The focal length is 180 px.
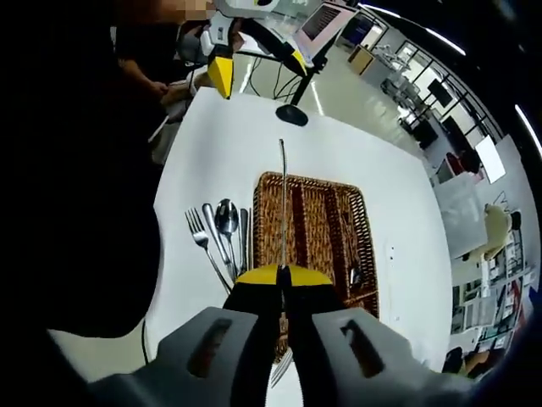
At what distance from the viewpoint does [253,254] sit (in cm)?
30.2

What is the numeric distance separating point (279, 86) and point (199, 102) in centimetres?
196.3

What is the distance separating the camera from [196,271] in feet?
0.847

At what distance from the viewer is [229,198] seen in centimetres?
34.2

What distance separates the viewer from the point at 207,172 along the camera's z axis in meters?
0.350

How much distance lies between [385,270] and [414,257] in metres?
0.187

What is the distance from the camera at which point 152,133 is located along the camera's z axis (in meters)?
0.577

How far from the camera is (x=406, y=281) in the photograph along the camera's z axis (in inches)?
15.82

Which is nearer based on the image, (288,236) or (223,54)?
(223,54)

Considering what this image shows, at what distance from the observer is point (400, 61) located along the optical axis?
3318 millimetres

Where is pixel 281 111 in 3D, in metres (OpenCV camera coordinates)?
(0.003, -0.230, 0.499)

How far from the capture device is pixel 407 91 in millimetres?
3732

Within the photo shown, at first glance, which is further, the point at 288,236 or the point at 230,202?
the point at 288,236

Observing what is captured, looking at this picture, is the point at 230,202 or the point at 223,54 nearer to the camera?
the point at 223,54

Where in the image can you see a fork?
(284, 200)

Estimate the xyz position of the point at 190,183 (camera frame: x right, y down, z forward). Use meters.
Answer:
(-0.180, -0.011, 0.325)

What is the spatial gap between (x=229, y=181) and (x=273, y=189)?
0.310 ft

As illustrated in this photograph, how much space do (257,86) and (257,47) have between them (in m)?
1.702
